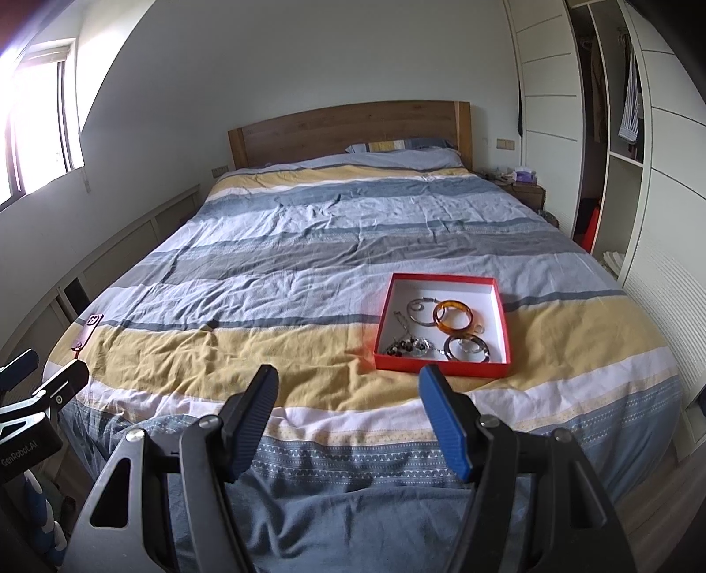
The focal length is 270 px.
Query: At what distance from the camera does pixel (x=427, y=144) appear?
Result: Roughly 1621 millimeters
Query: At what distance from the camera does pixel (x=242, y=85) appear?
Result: Roughly 1503 millimeters
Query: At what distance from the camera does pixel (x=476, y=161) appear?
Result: Roughly 1773 millimeters
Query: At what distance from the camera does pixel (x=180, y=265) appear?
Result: Roughly 789 millimeters
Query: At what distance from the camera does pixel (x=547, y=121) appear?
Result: Roughly 1183 millimeters
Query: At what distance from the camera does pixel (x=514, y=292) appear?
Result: Roughly 477 millimeters
